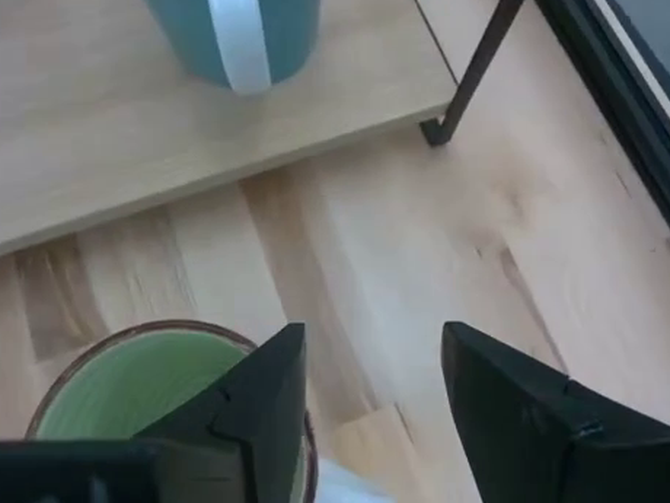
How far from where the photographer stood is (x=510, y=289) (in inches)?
10.40

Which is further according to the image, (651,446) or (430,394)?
(430,394)

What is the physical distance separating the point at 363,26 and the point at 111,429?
0.224 meters

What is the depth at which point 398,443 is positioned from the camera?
240 mm

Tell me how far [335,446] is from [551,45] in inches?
11.05

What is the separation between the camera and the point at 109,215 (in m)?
0.226

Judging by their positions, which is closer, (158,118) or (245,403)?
(245,403)

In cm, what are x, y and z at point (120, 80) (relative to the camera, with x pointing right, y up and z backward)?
(-11.0, 8.7, -24.0)

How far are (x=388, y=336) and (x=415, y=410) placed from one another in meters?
0.040

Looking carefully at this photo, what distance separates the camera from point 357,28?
25.5 cm

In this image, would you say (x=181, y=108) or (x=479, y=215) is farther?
(x=479, y=215)

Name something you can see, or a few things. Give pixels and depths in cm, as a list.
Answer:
- white mug [233,24]: 14.5 cm

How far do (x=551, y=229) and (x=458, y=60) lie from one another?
122mm

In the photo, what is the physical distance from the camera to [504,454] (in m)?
0.076

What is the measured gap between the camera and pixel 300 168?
0.280m

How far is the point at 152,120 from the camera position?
235mm

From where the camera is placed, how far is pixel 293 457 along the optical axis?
0.084 meters

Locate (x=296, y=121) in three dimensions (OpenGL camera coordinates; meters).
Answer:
(-0.020, 0.065, -0.238)
